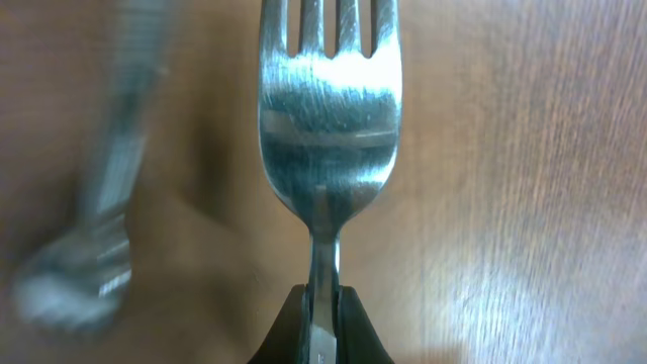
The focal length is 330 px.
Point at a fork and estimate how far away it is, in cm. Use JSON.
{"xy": [329, 97], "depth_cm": 7.4}
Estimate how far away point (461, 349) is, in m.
0.163
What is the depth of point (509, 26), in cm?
10.5
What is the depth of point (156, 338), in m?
0.141
